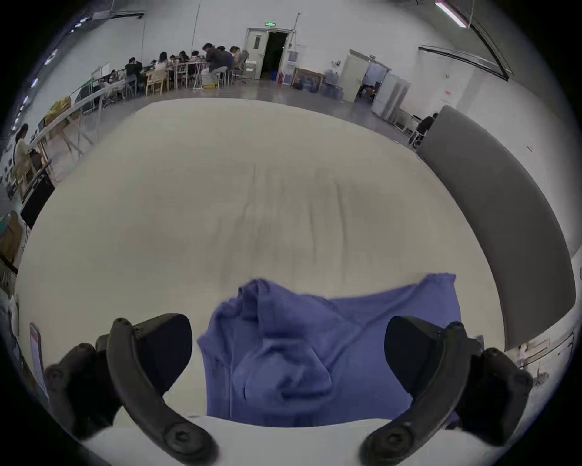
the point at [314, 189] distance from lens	389 millimetres
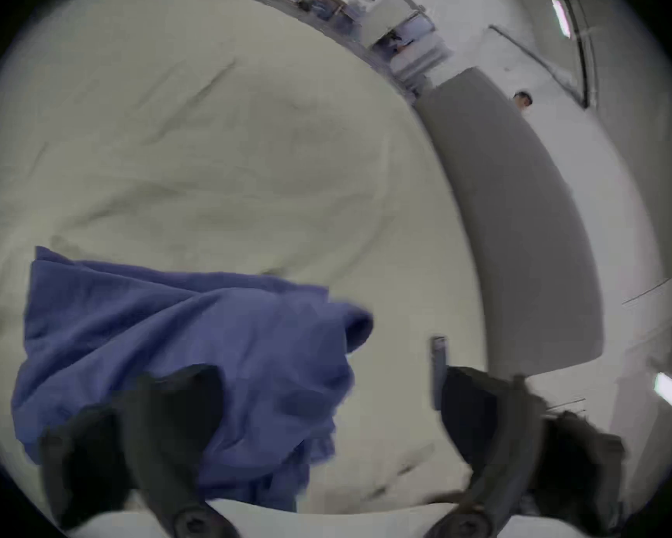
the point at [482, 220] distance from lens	741 millimetres
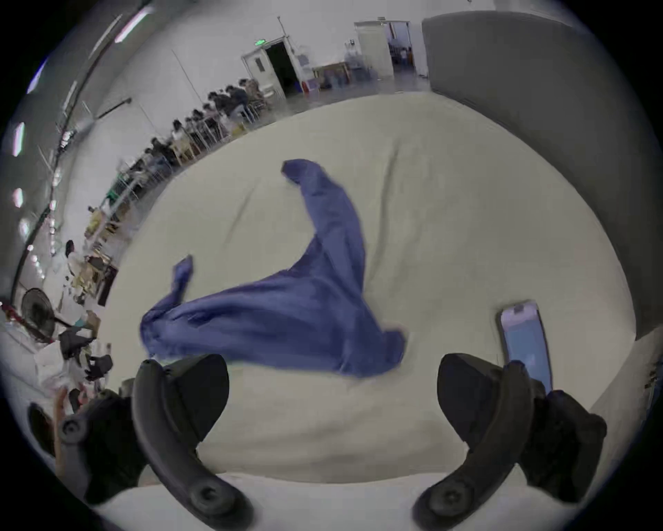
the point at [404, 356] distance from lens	217 millimetres
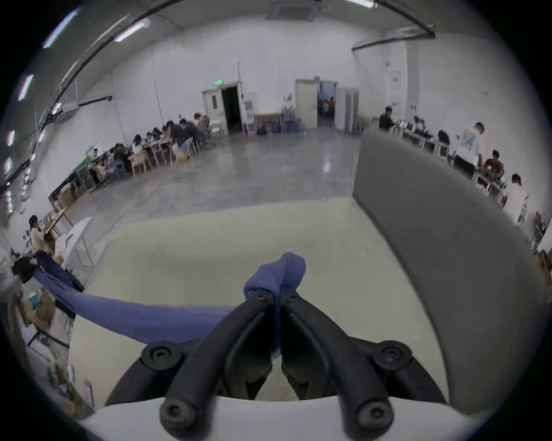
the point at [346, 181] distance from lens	2319 millimetres
